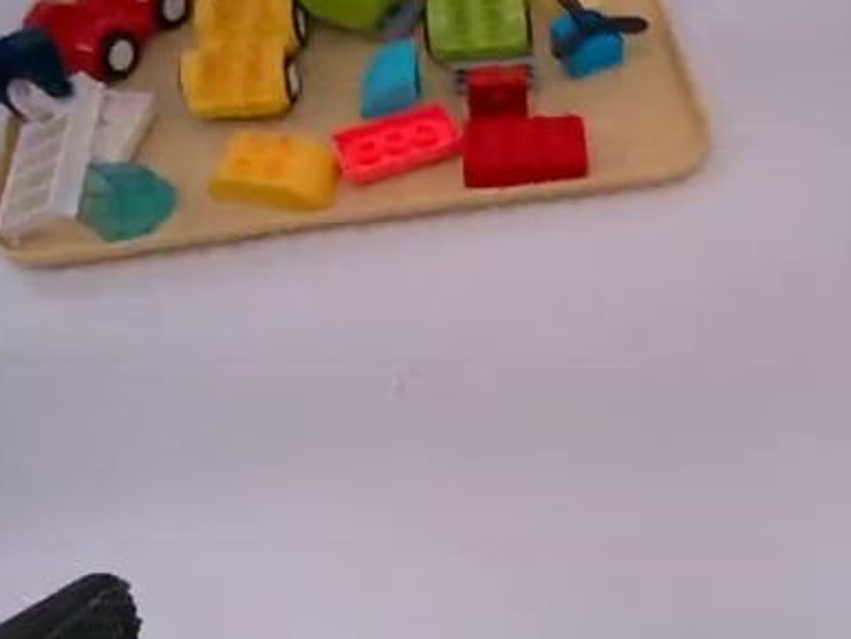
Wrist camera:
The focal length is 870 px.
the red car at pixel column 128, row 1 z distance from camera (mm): 505
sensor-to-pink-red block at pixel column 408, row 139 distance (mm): 462
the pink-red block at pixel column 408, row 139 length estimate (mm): 63
